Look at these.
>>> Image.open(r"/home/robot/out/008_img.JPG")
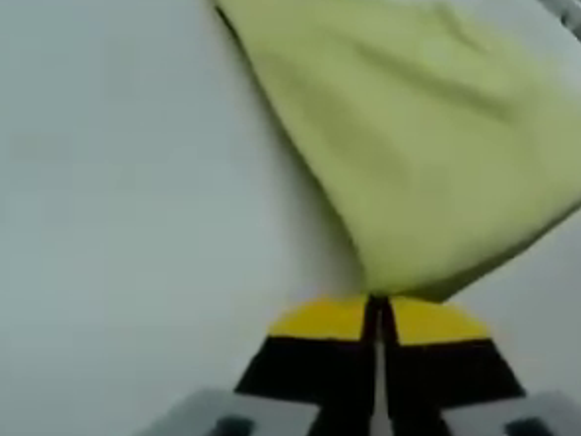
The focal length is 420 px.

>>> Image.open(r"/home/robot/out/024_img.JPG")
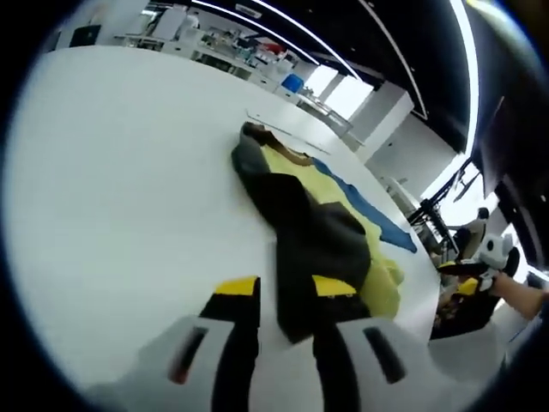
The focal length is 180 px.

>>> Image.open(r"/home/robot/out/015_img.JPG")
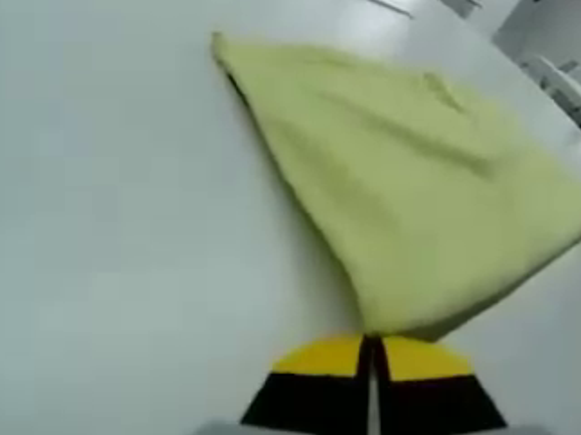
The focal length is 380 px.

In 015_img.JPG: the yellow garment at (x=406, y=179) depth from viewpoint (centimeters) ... 20.5
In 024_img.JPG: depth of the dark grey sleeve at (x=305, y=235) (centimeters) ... 16.1
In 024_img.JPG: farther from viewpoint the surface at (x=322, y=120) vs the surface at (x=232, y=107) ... surface at (x=322, y=120)
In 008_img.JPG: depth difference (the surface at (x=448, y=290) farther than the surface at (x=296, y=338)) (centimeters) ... 5.1
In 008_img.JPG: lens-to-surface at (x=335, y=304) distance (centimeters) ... 12.1
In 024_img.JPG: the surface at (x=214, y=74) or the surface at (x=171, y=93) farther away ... surface at (x=214, y=74)
